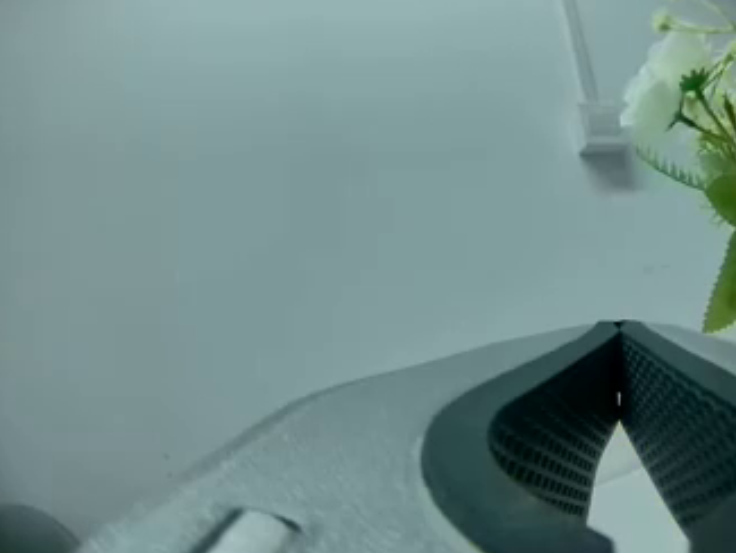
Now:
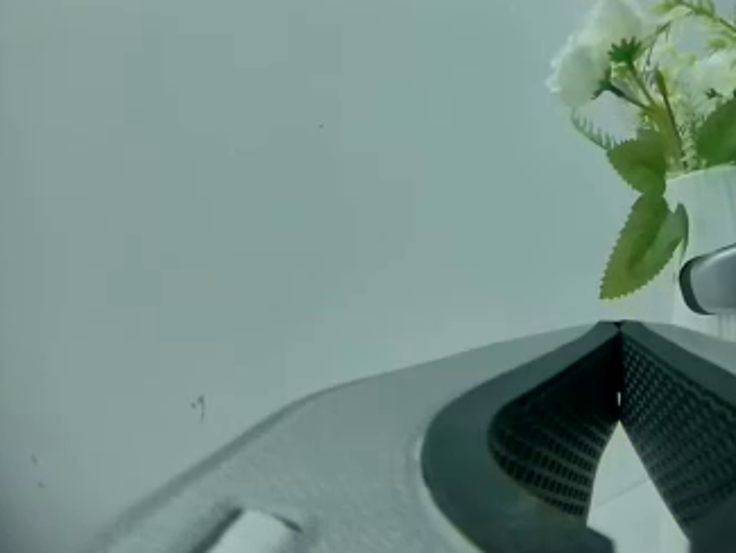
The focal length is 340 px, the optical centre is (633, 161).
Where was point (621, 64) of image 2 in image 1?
[691, 94]
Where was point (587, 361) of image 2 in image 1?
on the gripper
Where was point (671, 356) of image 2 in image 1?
on the gripper
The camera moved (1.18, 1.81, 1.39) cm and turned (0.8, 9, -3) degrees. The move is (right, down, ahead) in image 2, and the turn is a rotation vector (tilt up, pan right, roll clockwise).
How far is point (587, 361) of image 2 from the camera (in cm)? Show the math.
In image 1: it moves with the camera, so can't triangulate
Estimated depth ≈ 8.5 cm
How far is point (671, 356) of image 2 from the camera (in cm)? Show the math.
In image 1: it moves with the camera, so can't triangulate
Estimated depth ≈ 8.3 cm
